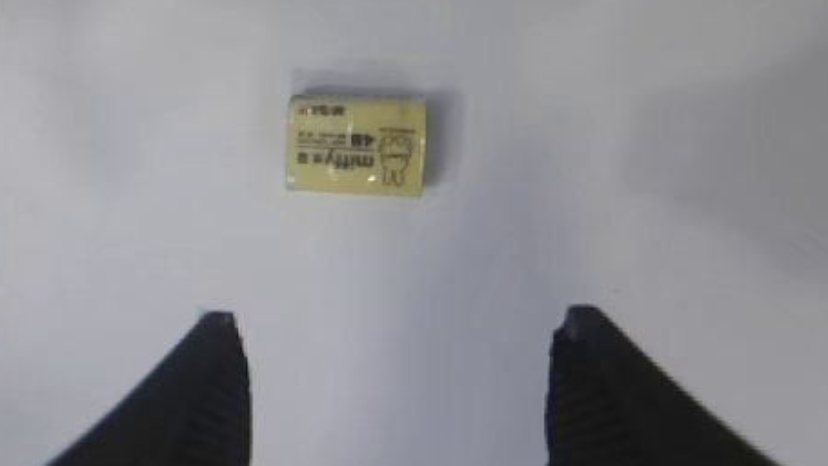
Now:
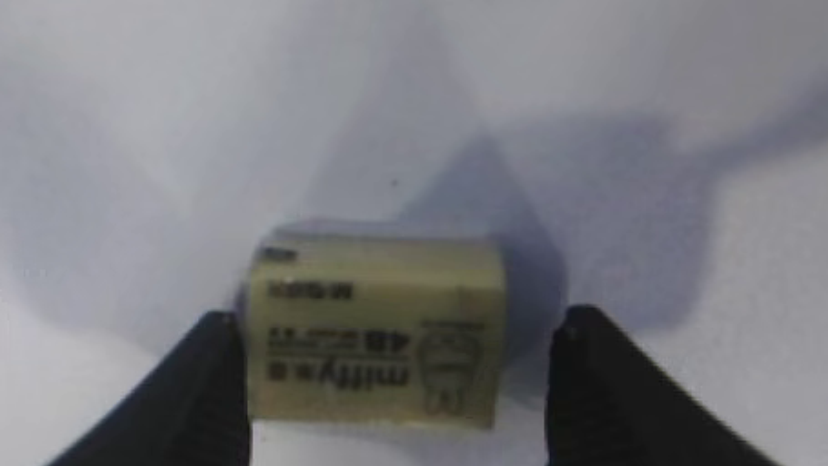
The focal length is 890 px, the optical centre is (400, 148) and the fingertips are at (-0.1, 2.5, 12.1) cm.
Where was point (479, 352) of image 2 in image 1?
[411, 147]
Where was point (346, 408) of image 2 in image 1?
[339, 180]
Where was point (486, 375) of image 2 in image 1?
[416, 163]
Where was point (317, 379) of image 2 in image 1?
[324, 162]
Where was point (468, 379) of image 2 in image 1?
[406, 163]
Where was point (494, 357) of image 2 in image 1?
[420, 154]
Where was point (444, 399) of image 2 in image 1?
[393, 175]
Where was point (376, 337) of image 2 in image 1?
[356, 138]
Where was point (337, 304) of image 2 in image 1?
[336, 118]
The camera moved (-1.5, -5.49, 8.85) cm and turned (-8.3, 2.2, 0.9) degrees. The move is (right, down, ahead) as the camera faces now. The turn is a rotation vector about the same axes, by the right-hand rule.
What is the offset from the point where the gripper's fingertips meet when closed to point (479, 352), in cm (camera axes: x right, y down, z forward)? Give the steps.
Same point in image 1: (411, 147)
Lens distortion: small
Corrected for the turn = (411, 147) rotated by (8.3, -2.2, -0.9) degrees = (376, 17)
Parallax in y = 17 - 352 = -335 px
Pixels from centre = 17 - 148 = -131 px
Depth = (focal length * move down - pixels from centre * move ahead) / parallax = (890 * (-5.49) - (-131) * 8.85) / (-335) = (-4886.1 - (-1159.35)) / (-335) = -3726.75 / (-335) = 11.1 cm
Right of the camera = (x - centre x) * depth / focal length = (479 - 400) * 11.1 / 890 = 1.0 cm
Down from the camera = (y - centre y) * depth / focal length = (352 - 148) * 11.1 / 890 = 2.5 cm
Offset = (right, down, depth) - fingertips = (1.0, 2.5, 11.1) - (-0.1, 2.5, 12.1) = (1.1, 0.0, -1.0) cm
If I closed now, would that point be between the fingertips? yes
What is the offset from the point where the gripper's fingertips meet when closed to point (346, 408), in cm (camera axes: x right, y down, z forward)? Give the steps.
Same point in image 1: (339, 180)
Lens distortion: small
Corrected for the turn = (339, 180) rotated by (8.3, -2.2, -0.9) degrees = (304, 52)
Parallax in y = 52 - 408 = -356 px
Pixels from centre = 52 - 148 = -96 px
Depth = (focal length * move down - pixels from centre * move ahead) / parallax = (890 * (-5.49) - (-96) * 8.85) / (-356) = (-4886.1 - (-849.6)) / (-356) = -4036.5 / (-356) = 11.3 cm
Right of the camera = (x - centre x) * depth / focal length = (346 - 400) * 11.3 / 890 = -0.7 cm
Down from the camera = (y - centre y) * depth / focal length = (408 - 148) * 11.3 / 890 = 3.3 cm
Offset = (right, down, depth) - fingertips = (-0.7, 3.3, 11.3) - (-0.1, 2.5, 12.1) = (-0.6, 0.8, -0.8) cm
If I closed now, would that point be between the fingertips? yes
